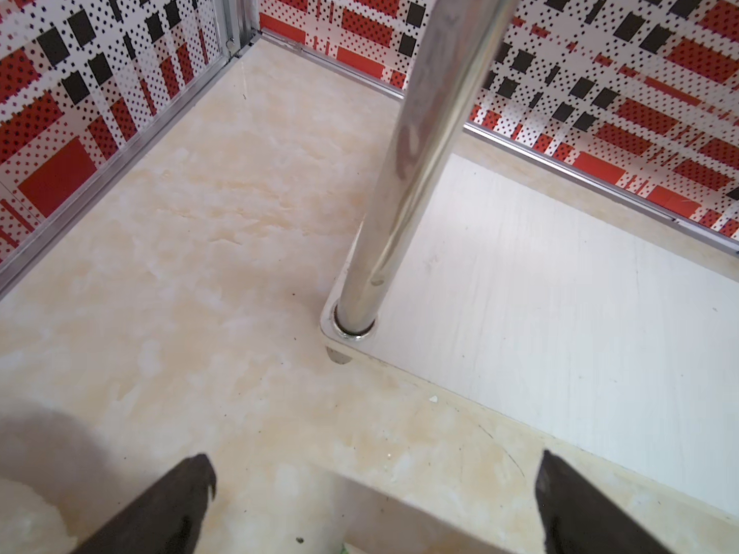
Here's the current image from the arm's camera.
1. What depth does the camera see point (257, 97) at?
38.9 cm
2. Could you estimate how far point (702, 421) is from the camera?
24.5 cm
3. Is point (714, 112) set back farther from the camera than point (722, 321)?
yes
